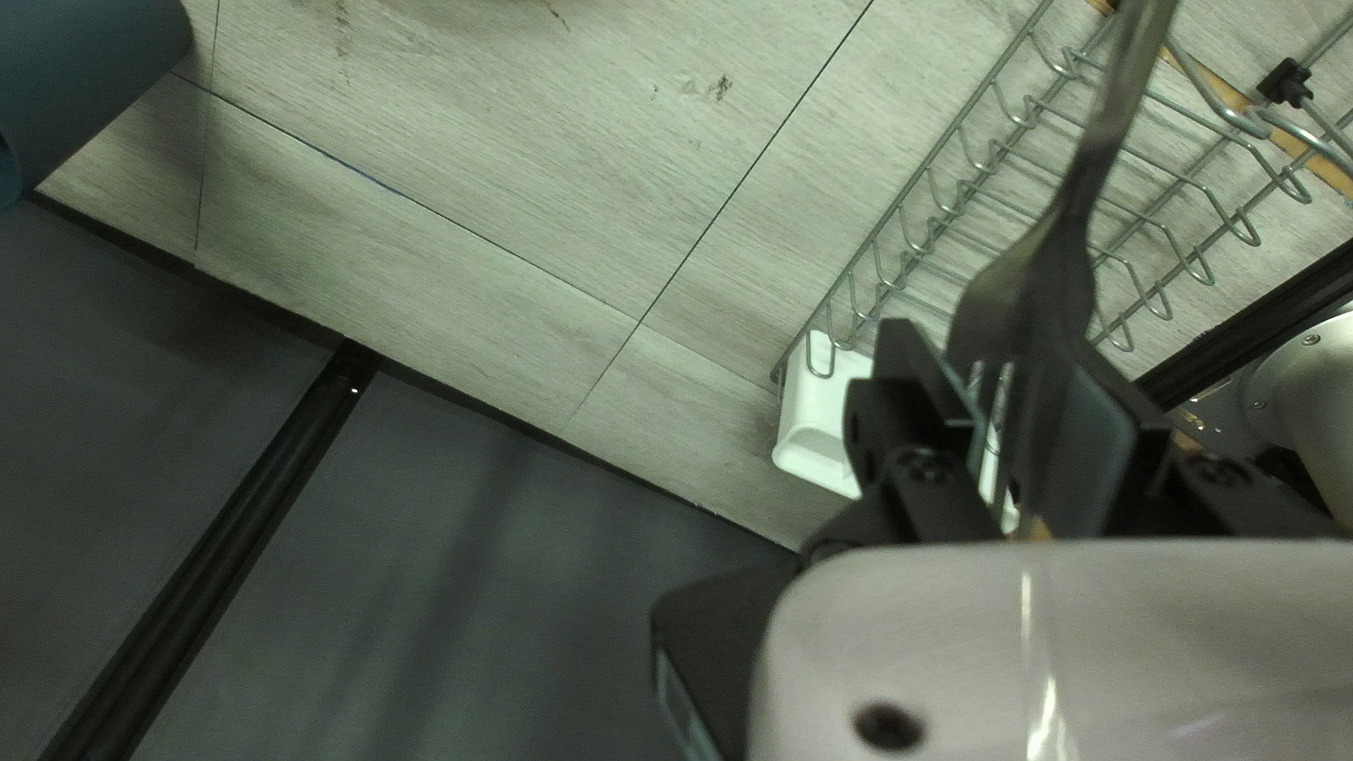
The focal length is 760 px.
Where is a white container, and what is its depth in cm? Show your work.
Location: (810, 450)
Opposite edges: (814, 484), (836, 349)
Apparent size = √((836 - 814)² + (484 - 349)²) = 137 px
Physical size ≈ 9.0 cm
Depth = focal length × physical size / apparent size = 760 × 9.0 / 137 = 49.9 cm
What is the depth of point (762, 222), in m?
0.473
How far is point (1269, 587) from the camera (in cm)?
7.6
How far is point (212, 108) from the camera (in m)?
0.485
